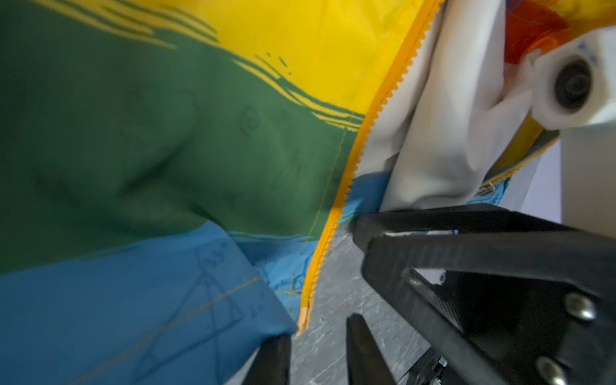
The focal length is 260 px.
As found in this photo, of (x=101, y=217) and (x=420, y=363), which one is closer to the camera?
(x=101, y=217)

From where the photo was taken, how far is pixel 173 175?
0.241ft

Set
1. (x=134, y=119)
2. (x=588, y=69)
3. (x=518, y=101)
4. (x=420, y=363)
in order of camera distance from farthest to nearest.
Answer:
(x=420, y=363) → (x=518, y=101) → (x=588, y=69) → (x=134, y=119)

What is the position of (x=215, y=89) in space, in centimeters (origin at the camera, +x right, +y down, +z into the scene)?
(-2.6, -2.7, 7.2)

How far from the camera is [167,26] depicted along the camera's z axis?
60 mm

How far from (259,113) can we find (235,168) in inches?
0.72

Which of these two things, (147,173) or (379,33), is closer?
(147,173)

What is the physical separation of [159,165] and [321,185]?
0.207 feet

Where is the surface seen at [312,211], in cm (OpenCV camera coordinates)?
(0.2, 0.8, 11.7)

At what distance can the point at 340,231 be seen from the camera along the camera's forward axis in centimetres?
13.7

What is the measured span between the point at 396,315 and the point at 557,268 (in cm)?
18.4

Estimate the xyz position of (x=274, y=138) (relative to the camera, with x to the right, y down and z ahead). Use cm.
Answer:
(-1.2, -1.8, 8.9)

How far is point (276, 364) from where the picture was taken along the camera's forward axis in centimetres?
6.8

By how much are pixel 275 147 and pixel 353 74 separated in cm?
4.0

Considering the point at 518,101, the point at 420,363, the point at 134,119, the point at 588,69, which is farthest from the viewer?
the point at 420,363

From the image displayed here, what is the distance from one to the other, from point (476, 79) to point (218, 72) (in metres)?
0.101

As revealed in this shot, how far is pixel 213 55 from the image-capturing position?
68 millimetres

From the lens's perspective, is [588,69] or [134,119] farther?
[588,69]

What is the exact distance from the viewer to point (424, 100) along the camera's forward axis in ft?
0.380

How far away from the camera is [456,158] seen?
0.392 feet

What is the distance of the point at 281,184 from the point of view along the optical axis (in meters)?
0.100

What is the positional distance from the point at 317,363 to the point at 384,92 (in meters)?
0.152

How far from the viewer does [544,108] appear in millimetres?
109
